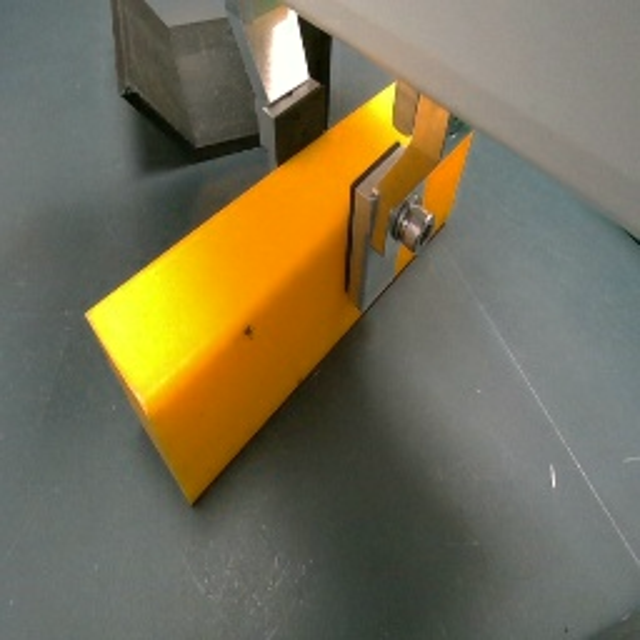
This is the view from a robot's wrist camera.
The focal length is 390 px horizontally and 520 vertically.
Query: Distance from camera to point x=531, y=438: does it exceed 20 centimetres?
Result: no
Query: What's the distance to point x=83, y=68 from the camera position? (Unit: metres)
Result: Roughly 0.261 metres.
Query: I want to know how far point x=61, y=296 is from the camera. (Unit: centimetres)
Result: The camera is 16.7 centimetres from point x=61, y=296.
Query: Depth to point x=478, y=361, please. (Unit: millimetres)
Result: 155 millimetres from the camera.
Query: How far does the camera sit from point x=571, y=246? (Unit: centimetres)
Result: About 18.8 centimetres from the camera.
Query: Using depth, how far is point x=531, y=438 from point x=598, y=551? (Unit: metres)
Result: 0.031 metres or so.
